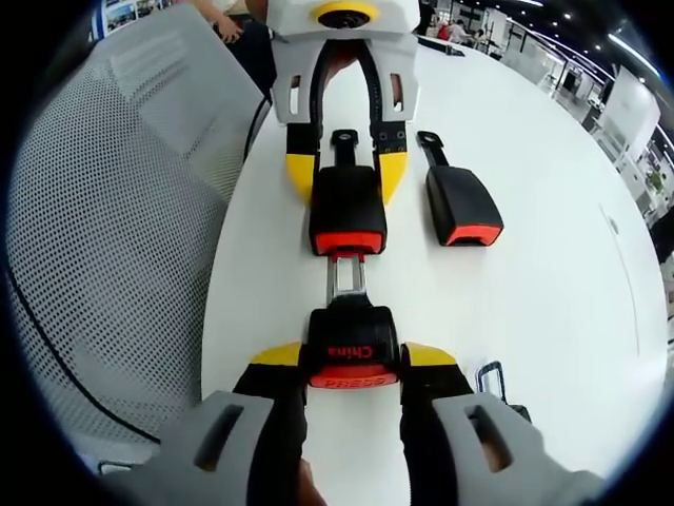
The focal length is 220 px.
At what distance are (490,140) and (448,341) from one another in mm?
297

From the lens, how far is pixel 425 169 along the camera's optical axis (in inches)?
8.20

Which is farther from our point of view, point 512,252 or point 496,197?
point 496,197

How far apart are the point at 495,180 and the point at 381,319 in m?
0.219

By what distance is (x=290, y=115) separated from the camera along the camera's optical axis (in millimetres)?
125

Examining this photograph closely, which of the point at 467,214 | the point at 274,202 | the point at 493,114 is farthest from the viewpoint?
the point at 493,114

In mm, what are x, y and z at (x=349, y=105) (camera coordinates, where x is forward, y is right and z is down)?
(278, 7, -218)

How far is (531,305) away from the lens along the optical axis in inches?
5.52

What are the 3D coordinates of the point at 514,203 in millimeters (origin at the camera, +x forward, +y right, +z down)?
(195, 193, -56)

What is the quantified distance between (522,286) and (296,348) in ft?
0.617

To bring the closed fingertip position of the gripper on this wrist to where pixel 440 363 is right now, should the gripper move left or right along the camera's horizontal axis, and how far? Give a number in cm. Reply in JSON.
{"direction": "right", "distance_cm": 3.9}

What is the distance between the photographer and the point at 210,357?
12.4 cm

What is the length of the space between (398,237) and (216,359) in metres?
0.164

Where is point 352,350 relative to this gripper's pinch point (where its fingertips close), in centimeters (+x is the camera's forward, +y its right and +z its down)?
(-1.3, 0.0, -1.0)

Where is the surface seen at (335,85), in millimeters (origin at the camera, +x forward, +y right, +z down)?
(324, -16, -306)

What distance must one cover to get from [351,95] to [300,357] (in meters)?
0.371

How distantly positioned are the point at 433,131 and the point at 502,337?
255mm

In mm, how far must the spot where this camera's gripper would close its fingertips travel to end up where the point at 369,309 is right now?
31

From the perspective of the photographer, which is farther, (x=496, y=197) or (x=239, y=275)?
(x=496, y=197)

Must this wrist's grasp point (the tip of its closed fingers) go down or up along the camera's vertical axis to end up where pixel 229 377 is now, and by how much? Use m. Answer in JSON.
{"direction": "down", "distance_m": 0.021}

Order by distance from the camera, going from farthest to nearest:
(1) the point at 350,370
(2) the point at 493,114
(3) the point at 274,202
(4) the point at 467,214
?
(2) the point at 493,114 > (3) the point at 274,202 > (4) the point at 467,214 > (1) the point at 350,370

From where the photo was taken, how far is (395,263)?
0.526 feet

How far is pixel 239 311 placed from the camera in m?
0.141

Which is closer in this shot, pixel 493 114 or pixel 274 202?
pixel 274 202

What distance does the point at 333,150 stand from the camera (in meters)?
0.217

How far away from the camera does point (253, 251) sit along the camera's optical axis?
0.165m

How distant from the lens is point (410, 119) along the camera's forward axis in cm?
13.1
